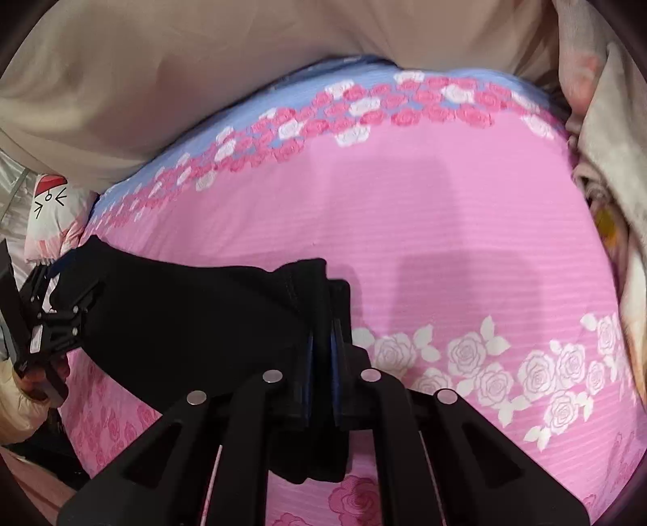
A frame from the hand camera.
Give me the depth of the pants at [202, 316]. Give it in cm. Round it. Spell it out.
sixteen centimetres

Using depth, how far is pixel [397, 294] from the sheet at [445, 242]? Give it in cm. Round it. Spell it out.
four centimetres

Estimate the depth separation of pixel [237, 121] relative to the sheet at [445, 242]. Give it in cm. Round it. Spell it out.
nineteen centimetres

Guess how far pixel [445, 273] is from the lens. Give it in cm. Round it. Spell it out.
twelve centimetres

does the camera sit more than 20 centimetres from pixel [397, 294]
no

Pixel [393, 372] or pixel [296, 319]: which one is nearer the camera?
pixel [393, 372]

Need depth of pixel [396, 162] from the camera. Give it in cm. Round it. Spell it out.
seventeen centimetres

